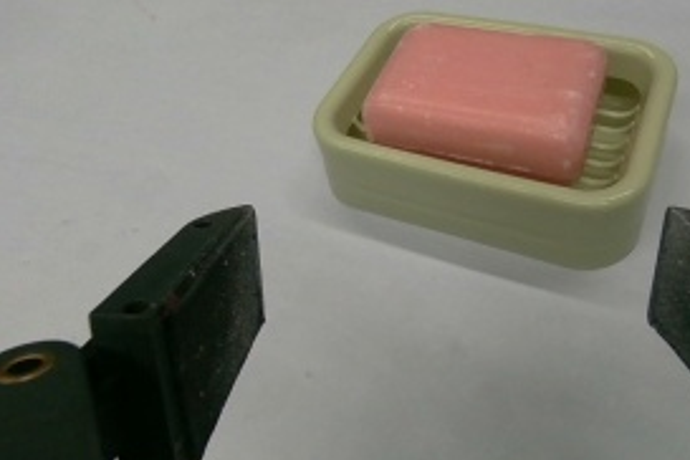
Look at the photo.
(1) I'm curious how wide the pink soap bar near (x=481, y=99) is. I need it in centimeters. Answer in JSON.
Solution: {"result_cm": 7.3}
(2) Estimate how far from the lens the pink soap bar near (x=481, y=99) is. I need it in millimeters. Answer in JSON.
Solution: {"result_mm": 180}
